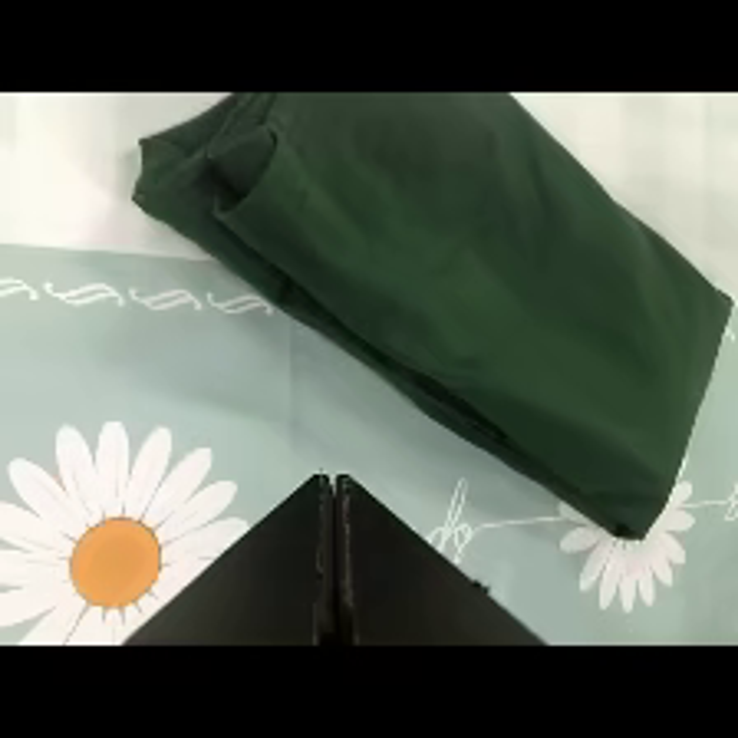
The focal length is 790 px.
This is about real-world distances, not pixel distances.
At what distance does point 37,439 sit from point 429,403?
0.634ft

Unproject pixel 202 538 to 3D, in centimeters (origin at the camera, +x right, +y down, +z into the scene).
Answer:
(-6.3, 7.0, 35.4)

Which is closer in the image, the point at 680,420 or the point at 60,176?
the point at 60,176

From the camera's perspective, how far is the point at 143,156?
343 mm

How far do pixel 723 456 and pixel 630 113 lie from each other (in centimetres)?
23.2

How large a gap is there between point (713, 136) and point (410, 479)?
325mm

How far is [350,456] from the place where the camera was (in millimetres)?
392

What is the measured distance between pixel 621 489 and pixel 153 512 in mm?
261

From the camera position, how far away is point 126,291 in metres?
0.340

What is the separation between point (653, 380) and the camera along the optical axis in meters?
0.461

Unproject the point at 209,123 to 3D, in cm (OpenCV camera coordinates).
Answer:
(-6.1, -11.7, 35.8)

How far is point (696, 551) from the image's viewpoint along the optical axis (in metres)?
0.513

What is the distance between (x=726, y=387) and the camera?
1.746 feet

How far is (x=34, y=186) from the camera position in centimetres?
32.3

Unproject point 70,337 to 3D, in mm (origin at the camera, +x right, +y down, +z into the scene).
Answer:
(-113, -18, 328)

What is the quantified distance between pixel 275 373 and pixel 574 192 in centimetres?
19.7

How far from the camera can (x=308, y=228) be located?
1.156 feet

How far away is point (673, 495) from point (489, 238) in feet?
0.721

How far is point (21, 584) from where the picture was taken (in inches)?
12.40

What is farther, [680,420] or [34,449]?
[680,420]

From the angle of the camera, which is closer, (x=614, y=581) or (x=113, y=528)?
(x=113, y=528)
